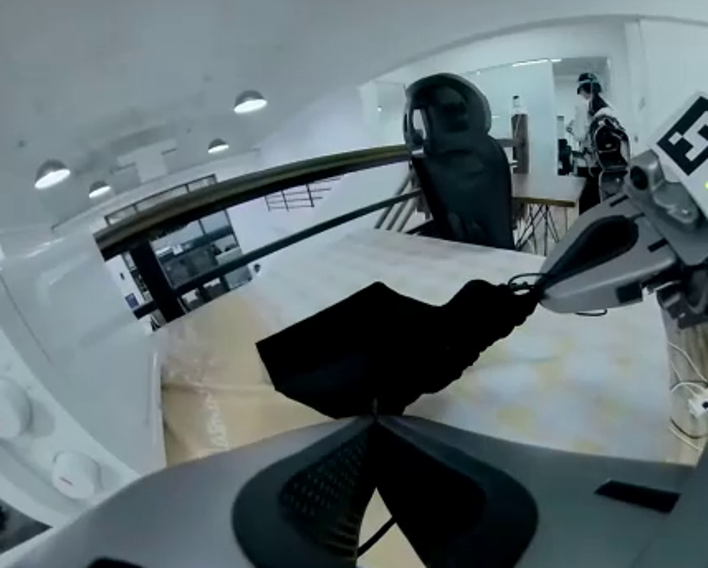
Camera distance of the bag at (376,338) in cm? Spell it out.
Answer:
Thirty-two centimetres
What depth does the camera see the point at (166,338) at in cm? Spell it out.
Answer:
Forty-seven centimetres
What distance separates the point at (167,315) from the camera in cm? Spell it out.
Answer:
Sixty-one centimetres
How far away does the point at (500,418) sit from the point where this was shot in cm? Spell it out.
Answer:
Nineteen centimetres
